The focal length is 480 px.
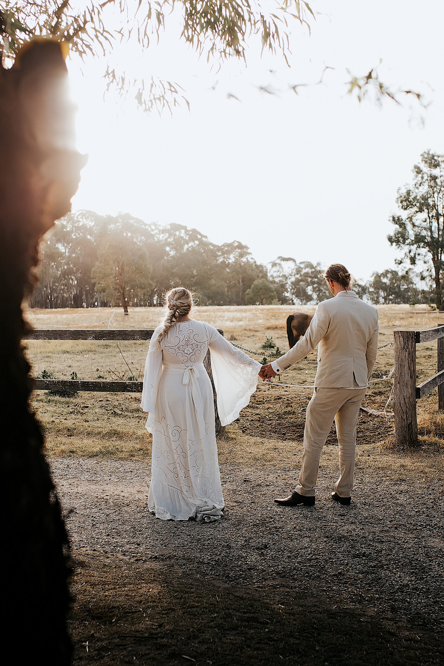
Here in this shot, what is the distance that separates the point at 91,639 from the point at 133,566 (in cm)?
100

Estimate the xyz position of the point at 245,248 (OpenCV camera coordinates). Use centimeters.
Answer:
(297, -1069, 6034)

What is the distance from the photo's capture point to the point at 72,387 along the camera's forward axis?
6574mm

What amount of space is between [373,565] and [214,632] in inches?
56.7

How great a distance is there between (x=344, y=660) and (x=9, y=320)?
216 centimetres

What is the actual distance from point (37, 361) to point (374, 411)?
10.3 meters

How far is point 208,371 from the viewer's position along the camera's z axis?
6785 millimetres

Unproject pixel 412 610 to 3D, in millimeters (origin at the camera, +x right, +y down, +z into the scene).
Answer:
(1104, 1607, 2748)

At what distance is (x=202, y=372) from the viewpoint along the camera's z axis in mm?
4672

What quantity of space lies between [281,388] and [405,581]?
7.72 m

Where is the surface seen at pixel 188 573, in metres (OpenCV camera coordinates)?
(-0.22, 1.61, 3.18)

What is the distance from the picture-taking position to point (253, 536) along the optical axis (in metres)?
3.85

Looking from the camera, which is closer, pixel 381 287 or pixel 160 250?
pixel 160 250

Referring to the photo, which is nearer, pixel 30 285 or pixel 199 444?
pixel 30 285

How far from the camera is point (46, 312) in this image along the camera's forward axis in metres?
32.1

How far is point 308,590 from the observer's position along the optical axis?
2973 mm

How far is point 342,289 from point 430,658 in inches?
115

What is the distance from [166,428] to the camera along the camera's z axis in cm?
454

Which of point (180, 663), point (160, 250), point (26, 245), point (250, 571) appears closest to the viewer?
point (26, 245)

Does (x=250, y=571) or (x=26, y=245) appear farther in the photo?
(x=250, y=571)

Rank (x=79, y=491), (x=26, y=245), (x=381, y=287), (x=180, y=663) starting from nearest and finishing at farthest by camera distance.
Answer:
(x=26, y=245)
(x=180, y=663)
(x=79, y=491)
(x=381, y=287)

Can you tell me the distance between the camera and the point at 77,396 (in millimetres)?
10219

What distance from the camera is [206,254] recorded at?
57.3 metres
